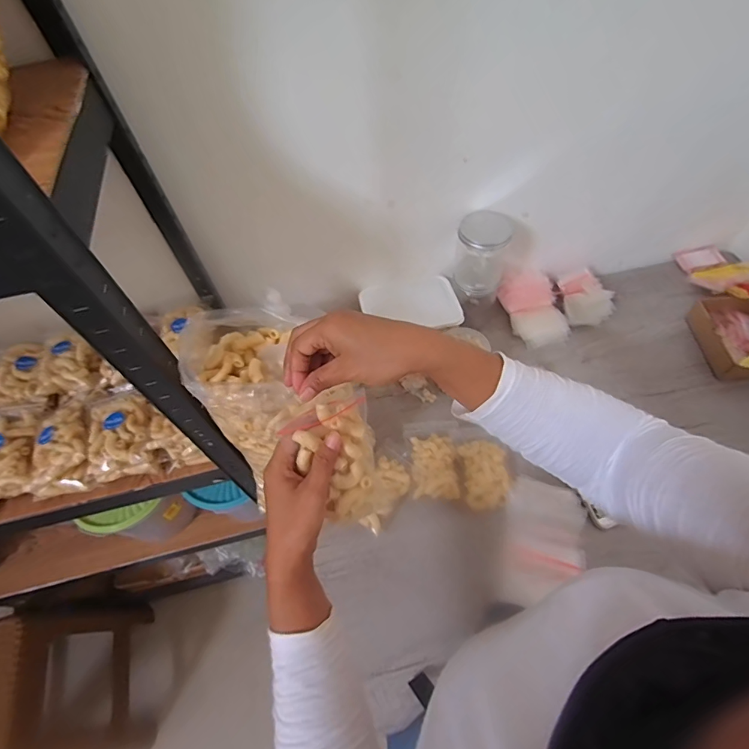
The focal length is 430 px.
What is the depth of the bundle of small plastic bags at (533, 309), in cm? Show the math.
Opposite edges: (515, 271), (546, 345)
Actual size ≈ 16.6 cm
Size in pixels = √((546 - 515)² + (345 - 271)²) = 80 px
Depth = focal length · actual size / size in pixels = 430 · 16.6 / 80 = 89.2 cm
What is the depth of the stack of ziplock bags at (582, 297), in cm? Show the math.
Opposite edges: (577, 271), (595, 325)
Actual size ≈ 11.9 cm
Size in pixels = √((595 - 577)² + (325 - 271)²) = 57 px
Depth = focal length · actual size / size in pixels = 430 · 11.9 / 57 = 89.8 cm
